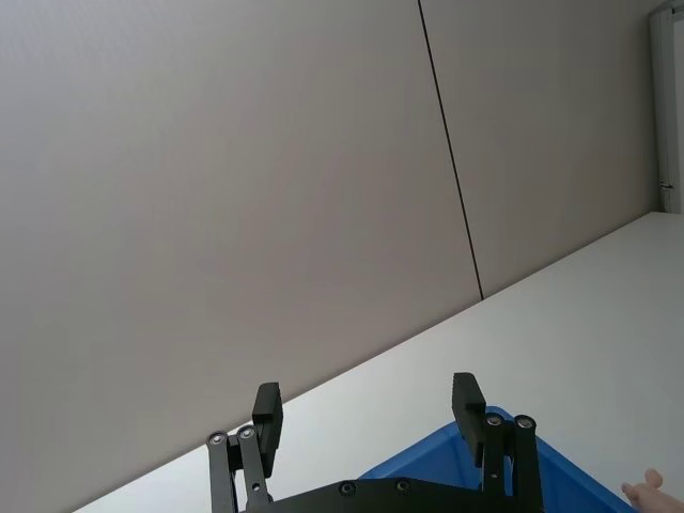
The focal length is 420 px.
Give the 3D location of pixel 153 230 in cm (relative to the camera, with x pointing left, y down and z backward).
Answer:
(21.9, -2.3, -48.2)

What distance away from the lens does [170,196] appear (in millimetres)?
483

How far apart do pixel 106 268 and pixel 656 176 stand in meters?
0.942

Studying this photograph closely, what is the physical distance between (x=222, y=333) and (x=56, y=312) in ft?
0.600

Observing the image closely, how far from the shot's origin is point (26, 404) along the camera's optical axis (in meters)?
0.458

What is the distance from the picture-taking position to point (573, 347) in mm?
521

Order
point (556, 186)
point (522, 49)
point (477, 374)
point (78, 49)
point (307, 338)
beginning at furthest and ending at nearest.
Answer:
point (556, 186) → point (522, 49) → point (307, 338) → point (477, 374) → point (78, 49)

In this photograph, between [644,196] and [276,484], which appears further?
[644,196]

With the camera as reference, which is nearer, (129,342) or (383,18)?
(129,342)

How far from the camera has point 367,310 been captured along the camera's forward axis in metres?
0.613

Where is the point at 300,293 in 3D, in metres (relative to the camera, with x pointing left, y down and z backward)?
(0.058, 0.058, -0.567)

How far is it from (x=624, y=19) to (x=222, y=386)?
855mm

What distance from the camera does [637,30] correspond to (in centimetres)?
71.2

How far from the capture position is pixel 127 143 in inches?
18.00

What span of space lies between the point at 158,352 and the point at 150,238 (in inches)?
5.44

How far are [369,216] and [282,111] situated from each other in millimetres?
180

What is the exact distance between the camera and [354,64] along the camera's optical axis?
0.543 meters

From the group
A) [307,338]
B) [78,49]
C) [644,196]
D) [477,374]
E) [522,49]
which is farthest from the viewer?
[644,196]

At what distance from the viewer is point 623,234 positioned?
76.0 centimetres

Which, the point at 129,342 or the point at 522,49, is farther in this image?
the point at 522,49

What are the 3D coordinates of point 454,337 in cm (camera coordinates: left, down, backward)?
(-16.1, 12.6, -61.0)

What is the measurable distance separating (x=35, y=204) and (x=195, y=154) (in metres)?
0.169

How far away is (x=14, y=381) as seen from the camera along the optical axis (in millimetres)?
450
